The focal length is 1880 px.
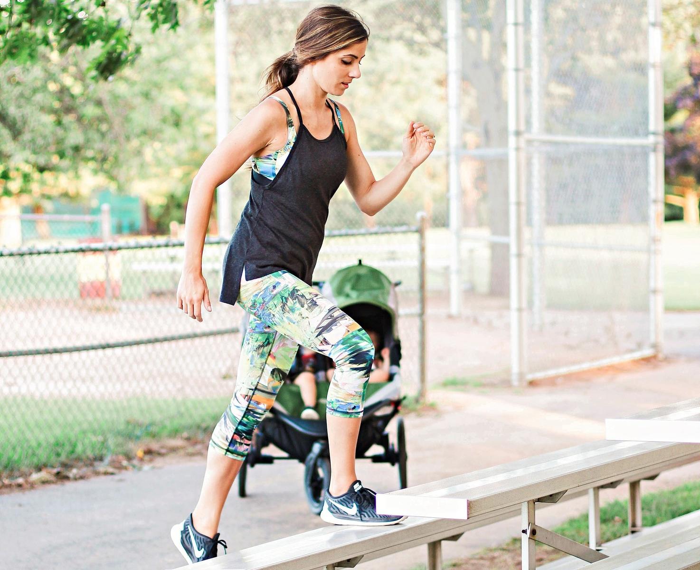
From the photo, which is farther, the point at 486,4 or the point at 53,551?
the point at 486,4

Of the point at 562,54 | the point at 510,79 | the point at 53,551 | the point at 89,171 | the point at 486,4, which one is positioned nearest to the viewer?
the point at 53,551

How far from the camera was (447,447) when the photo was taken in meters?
13.2

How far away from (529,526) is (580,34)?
45.3 ft

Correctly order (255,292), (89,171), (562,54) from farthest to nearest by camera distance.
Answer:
(89,171) > (562,54) > (255,292)

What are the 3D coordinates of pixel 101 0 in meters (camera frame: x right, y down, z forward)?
(-1.43, -1.64, 10.84)

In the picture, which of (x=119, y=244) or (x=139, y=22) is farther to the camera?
(x=139, y=22)

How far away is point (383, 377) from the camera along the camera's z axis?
1091cm

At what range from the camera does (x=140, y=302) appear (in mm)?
30578

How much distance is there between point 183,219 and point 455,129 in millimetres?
50365

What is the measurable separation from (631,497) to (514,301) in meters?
8.24

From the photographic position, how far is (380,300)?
10.9 meters

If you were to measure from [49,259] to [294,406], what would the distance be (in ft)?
126

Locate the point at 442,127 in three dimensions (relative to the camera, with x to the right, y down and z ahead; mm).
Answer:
(2157, -3657, 43656)

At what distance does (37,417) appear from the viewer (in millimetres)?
15531

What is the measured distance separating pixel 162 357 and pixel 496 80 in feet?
26.2

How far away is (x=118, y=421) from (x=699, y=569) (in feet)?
26.4

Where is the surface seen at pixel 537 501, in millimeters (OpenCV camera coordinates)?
(700, 808, 7020)

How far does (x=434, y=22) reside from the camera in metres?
32.5

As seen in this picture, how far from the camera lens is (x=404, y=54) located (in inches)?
1437

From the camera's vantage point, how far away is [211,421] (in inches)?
567

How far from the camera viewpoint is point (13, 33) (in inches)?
443

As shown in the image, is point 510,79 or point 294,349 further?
point 510,79
